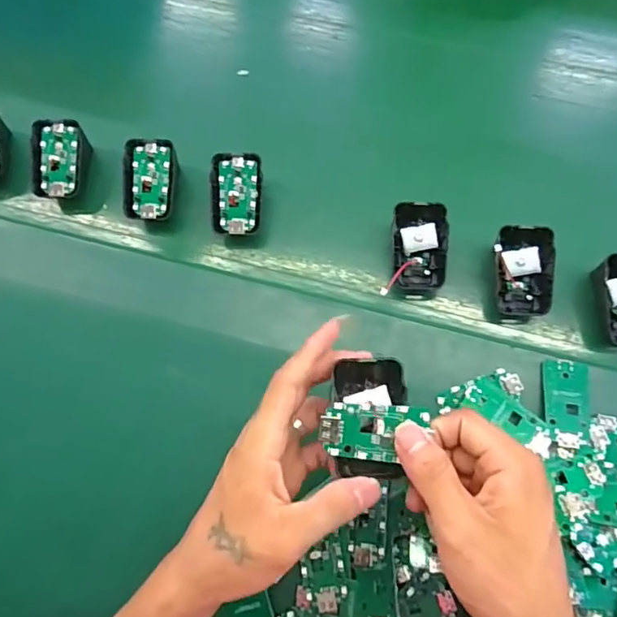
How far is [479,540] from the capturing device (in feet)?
0.830

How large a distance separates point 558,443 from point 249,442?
228mm

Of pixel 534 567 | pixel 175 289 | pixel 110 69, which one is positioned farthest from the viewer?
pixel 110 69

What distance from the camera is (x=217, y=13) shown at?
513 mm

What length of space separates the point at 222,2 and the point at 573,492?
546 mm

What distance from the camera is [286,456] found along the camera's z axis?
1.062 feet

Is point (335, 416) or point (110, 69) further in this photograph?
point (110, 69)

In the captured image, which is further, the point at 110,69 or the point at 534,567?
the point at 110,69

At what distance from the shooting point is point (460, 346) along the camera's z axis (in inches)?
15.69

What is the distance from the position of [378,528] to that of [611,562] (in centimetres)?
15.0

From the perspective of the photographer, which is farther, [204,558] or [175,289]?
[175,289]

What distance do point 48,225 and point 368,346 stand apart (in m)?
0.312

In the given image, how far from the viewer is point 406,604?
0.361 meters

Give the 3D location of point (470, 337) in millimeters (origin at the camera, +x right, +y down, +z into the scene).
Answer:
(128, 22, 402)

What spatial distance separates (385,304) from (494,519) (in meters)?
0.201

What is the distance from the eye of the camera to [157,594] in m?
0.289

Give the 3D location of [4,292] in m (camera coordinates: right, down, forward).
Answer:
(-0.299, -0.017, 0.518)

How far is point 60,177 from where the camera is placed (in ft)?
1.502

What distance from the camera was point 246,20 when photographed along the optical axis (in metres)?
0.518

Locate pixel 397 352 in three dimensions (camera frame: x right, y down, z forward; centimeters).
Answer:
(7.0, 3.4, 40.4)

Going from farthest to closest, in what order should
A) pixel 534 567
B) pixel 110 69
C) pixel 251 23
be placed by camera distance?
pixel 110 69 > pixel 251 23 > pixel 534 567

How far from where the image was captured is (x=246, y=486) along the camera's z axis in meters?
0.283

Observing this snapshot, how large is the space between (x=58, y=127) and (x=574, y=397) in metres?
0.480
